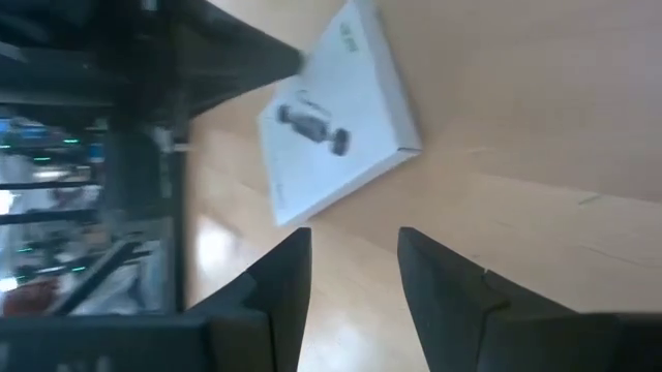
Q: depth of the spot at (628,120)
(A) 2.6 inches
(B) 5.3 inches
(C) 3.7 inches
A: (C) 3.7 inches
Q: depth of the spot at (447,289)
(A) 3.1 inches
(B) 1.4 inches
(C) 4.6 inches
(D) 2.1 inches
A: (A) 3.1 inches
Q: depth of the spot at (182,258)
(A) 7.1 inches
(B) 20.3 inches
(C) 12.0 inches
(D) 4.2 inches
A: (B) 20.3 inches
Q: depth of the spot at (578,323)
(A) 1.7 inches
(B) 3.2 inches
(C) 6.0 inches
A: (A) 1.7 inches
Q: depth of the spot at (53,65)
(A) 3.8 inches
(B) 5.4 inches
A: (B) 5.4 inches
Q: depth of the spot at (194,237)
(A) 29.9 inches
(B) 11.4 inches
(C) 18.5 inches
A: (C) 18.5 inches
